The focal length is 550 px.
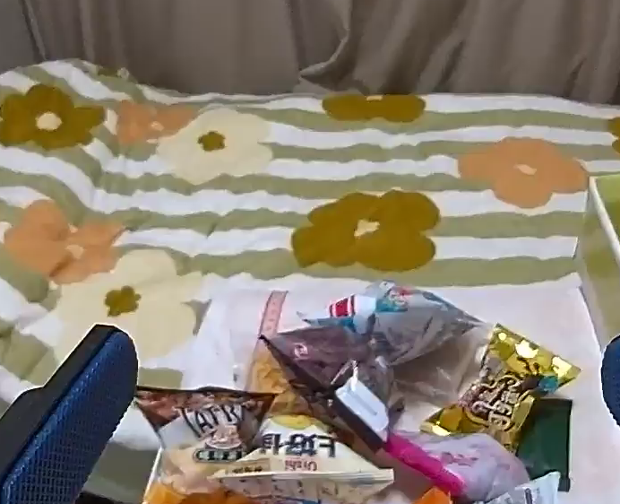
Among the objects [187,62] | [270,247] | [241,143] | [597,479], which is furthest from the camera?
[187,62]

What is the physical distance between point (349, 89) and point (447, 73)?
0.31 meters

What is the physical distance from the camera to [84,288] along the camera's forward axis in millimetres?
903

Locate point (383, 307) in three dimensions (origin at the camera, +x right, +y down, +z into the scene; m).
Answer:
(0.060, 0.046, 0.458)

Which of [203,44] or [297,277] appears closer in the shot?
[297,277]

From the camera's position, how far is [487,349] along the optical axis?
1.576 ft

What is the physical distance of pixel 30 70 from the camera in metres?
1.39

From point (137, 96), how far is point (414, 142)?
0.83 meters

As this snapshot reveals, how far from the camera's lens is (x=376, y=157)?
1264 millimetres

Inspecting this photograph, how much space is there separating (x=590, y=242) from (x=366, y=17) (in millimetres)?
1146

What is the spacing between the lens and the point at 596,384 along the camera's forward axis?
1.590 feet

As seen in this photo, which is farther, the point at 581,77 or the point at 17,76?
the point at 581,77

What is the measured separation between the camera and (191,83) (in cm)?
169.0

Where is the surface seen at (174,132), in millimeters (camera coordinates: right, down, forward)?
(-349, -296, 1352)

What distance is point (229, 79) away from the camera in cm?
166.5

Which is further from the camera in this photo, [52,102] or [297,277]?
[52,102]

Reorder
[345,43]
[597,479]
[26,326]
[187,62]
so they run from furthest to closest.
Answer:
[187,62], [345,43], [26,326], [597,479]

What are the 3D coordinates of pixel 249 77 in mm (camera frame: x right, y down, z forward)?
(-196, -539, 1660)

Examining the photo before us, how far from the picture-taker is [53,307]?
866 millimetres

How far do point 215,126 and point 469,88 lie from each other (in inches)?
30.28

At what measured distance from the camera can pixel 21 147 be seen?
1.17 meters

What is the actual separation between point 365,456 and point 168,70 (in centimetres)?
154.0

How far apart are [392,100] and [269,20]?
459 mm
